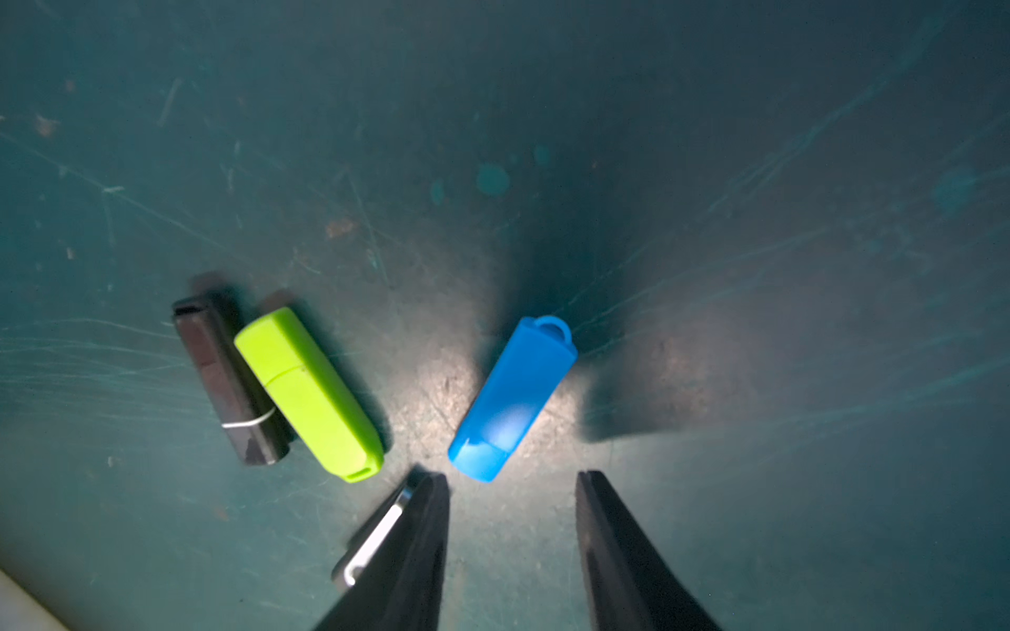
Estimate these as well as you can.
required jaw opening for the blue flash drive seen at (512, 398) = 17 mm
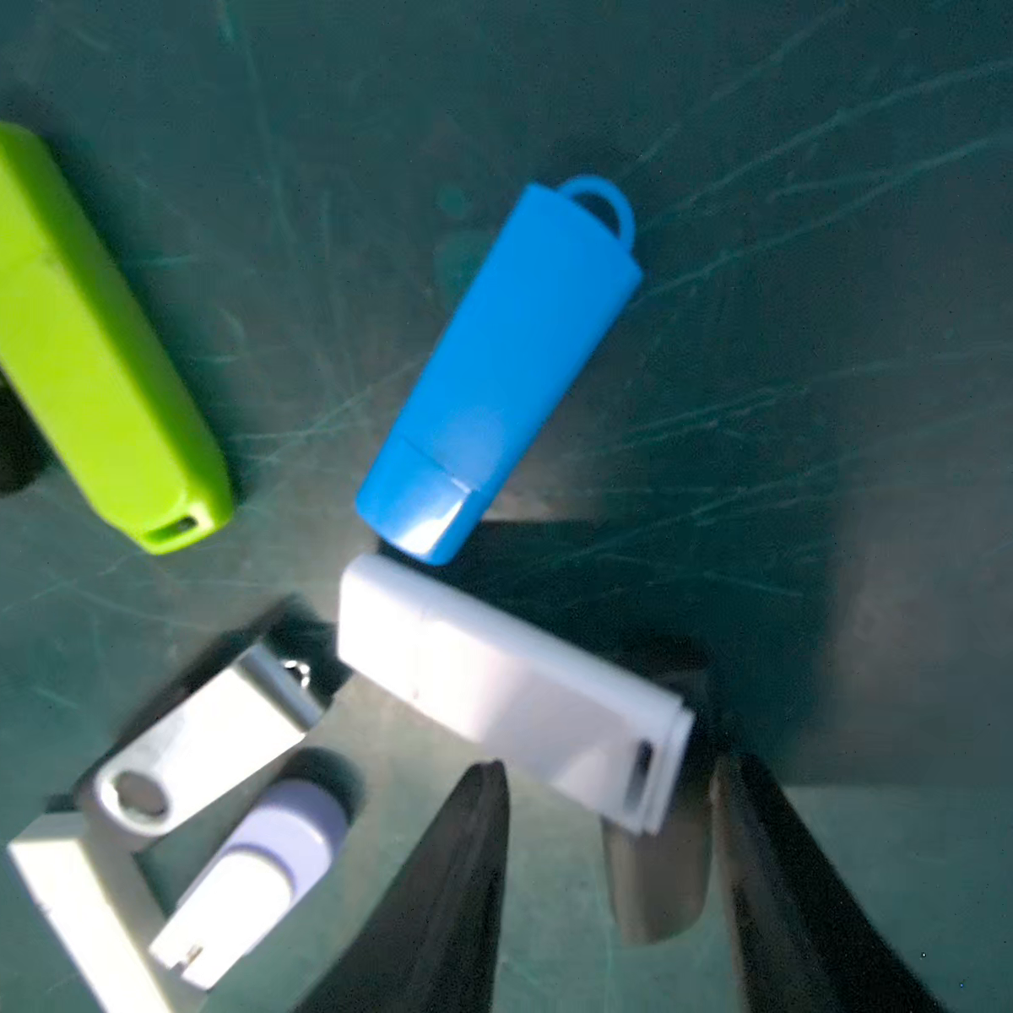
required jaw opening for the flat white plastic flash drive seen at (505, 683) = 20 mm
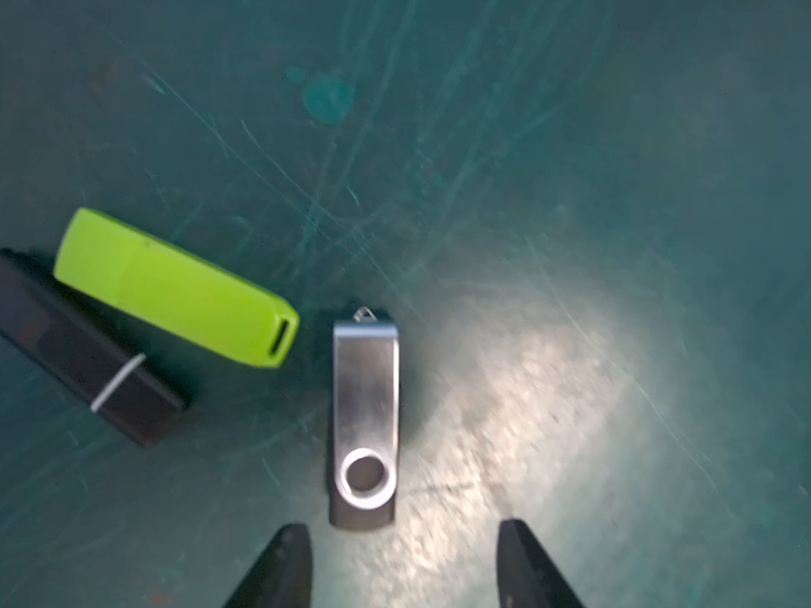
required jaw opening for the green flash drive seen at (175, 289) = 19 mm
